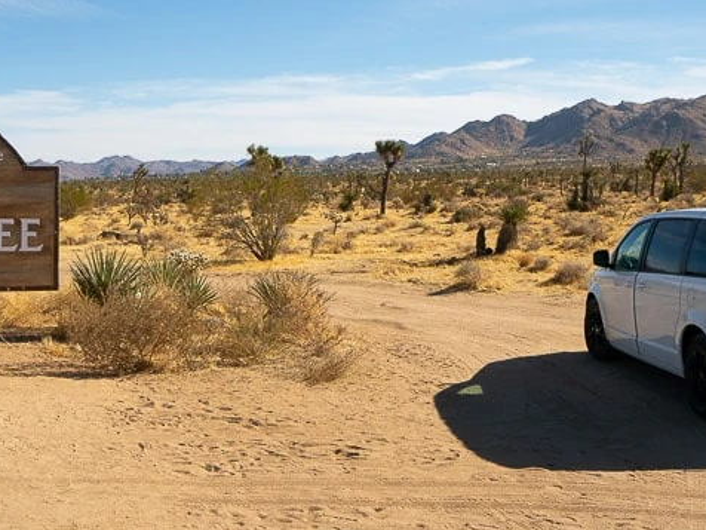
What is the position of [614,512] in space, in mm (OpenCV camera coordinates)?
(1612, 1525, 6547)

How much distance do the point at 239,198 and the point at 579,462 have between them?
65.3ft

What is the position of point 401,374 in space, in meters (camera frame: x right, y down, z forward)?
(0.48, 1.12, 10.56)

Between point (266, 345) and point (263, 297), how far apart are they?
4.88 ft

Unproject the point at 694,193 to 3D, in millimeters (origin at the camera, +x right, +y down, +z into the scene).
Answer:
(16337, -3504, 49454)

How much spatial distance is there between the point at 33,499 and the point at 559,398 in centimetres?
509

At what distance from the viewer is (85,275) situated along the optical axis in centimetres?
1266

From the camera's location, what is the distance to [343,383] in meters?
10.0

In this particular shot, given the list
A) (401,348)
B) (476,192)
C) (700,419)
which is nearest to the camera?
(700,419)

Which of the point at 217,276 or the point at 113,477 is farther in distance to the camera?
the point at 217,276

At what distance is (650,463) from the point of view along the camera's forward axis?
7.59 metres

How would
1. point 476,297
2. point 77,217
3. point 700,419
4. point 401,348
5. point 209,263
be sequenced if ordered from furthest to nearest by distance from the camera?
point 77,217 > point 209,263 > point 476,297 > point 401,348 > point 700,419

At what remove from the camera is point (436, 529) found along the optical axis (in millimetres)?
6175

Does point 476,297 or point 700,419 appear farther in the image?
point 476,297

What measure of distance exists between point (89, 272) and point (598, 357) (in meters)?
6.30

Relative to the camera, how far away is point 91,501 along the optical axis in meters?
6.44

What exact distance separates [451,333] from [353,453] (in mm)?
6100

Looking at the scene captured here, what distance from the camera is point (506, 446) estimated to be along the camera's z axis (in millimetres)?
7992

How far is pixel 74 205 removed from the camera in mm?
38842

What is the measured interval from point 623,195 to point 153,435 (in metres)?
44.5

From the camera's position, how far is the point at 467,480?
280 inches

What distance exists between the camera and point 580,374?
10697 mm

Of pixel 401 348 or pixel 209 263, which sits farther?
pixel 209 263
